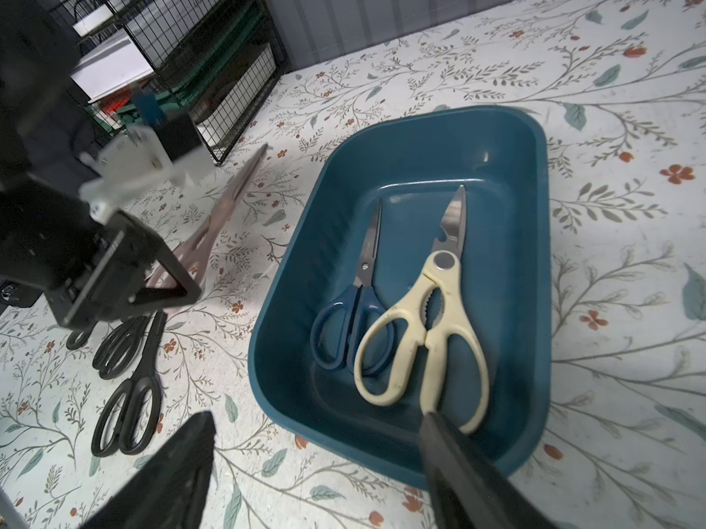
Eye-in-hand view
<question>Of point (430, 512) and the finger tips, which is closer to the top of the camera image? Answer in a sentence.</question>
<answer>The finger tips are nearer the top of the camera image than point (430, 512).</answer>
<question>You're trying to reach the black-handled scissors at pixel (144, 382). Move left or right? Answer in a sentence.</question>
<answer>With the gripper as reference, the black-handled scissors at pixel (144, 382) sit to the left.</answer>
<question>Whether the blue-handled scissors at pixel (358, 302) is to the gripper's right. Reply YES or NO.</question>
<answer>YES</answer>
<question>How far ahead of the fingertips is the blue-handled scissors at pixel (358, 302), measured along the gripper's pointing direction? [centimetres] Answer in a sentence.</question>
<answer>Looking down the gripper's axis, the fingertips are behind the blue-handled scissors at pixel (358, 302) by 14.9 cm.</answer>
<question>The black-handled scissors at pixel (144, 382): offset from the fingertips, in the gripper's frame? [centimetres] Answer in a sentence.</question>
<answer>The fingertips will meet the black-handled scissors at pixel (144, 382) after a gripper-frame move of 18.6 cm left, 15.8 cm down and 15.9 cm forward.</answer>
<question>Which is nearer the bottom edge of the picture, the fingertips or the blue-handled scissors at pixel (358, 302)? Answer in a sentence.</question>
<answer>The fingertips are closer to the bottom edge than the blue-handled scissors at pixel (358, 302).</answer>
